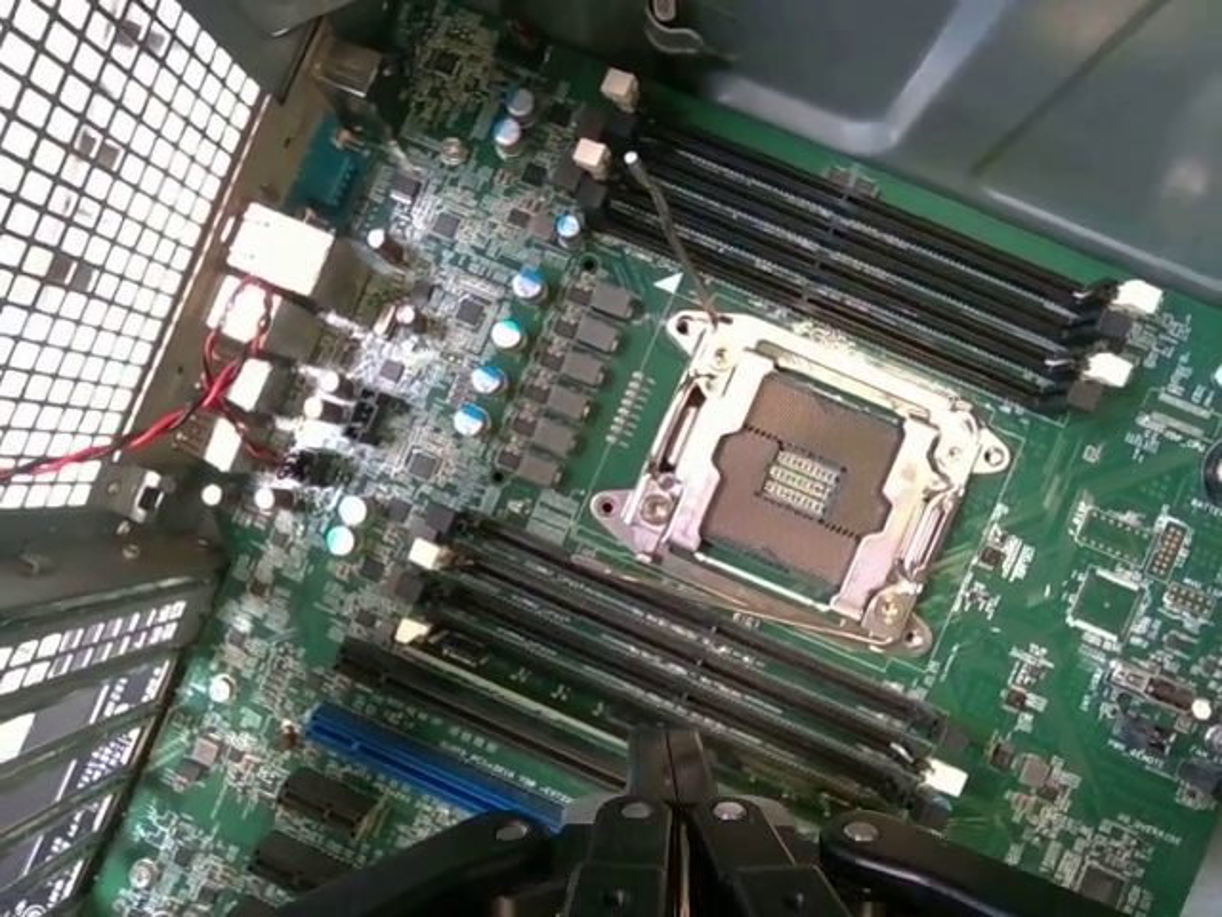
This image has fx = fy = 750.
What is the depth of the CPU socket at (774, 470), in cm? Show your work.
True span: about 8.4 cm
Edge pixels: (662, 420), (939, 544)
Apparent span = sqrt((939 - 662)^2 + (544 - 420)^2) = 303 px
Depth = focal length * true span / apparent span = 750 * 8.4 / 303 = 20.8 cm
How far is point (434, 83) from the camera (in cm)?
22.1
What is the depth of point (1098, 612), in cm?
20.9
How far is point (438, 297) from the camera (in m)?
0.220
